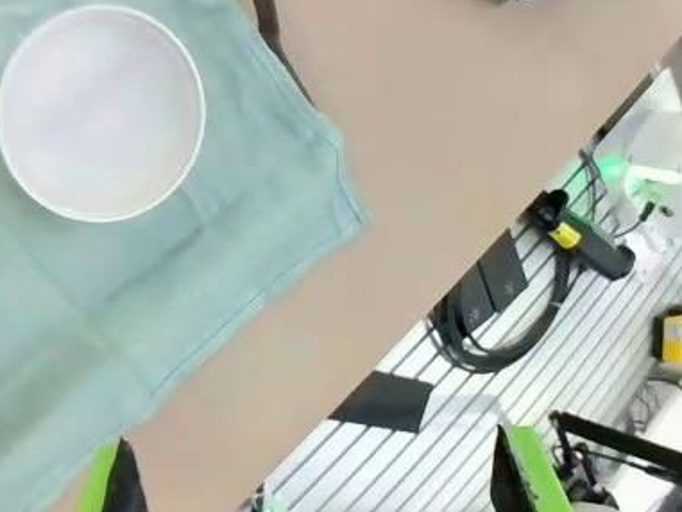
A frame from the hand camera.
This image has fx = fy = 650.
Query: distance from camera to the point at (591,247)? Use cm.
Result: 78.3
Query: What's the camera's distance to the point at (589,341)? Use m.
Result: 0.874
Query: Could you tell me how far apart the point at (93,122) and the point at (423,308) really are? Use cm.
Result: 29.7
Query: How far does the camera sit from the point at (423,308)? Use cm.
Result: 52.0
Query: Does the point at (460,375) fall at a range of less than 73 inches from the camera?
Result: Yes
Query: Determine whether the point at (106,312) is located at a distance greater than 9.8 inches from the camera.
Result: Yes
